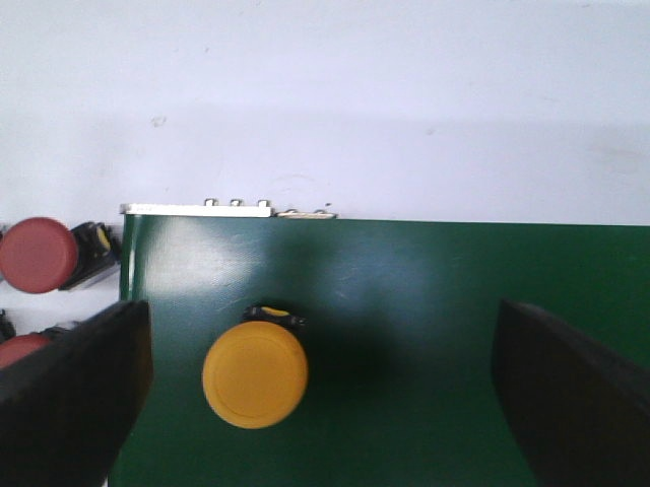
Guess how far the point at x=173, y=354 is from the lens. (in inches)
9.9 inches, roughly.
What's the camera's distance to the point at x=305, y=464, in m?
Somewhere near 0.249 metres.
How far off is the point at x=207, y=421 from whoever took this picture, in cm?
The depth is 24.9 centimetres.
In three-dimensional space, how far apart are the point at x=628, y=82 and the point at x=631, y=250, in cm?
About 14.2 centimetres apart.
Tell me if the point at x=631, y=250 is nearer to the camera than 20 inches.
Yes.
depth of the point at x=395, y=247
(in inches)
10.2 inches from the camera.
